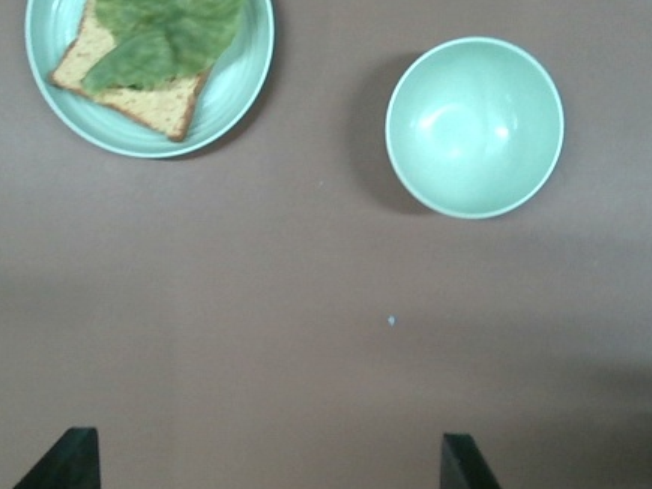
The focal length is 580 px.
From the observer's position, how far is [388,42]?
1.585 ft

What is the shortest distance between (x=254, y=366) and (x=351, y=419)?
0.098 m

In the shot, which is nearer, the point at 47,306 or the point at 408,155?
the point at 408,155

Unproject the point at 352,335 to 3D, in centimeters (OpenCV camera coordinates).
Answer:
(2.3, 7.9, 50.8)

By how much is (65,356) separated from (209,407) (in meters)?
0.135

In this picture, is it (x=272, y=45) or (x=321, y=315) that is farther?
(x=321, y=315)

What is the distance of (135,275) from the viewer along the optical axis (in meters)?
0.498

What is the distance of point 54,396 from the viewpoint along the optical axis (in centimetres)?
50.7

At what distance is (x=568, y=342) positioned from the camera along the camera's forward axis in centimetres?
51.4

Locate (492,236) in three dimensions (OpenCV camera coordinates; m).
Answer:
(0.142, -0.007, 0.502)

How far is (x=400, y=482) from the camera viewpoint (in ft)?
1.718

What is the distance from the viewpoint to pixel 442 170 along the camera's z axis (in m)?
0.483

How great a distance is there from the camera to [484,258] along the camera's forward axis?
0.504 m

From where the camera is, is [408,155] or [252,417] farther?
[252,417]

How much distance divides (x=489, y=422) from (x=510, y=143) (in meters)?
0.244

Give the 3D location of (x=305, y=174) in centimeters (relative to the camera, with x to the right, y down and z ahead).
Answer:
(-1.8, -5.9, 49.3)

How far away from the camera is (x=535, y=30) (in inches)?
19.11

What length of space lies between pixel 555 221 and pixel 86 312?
0.413 meters

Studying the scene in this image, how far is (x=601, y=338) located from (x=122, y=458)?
43.9 centimetres

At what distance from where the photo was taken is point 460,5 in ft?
1.579

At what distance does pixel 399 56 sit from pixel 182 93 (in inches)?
7.13
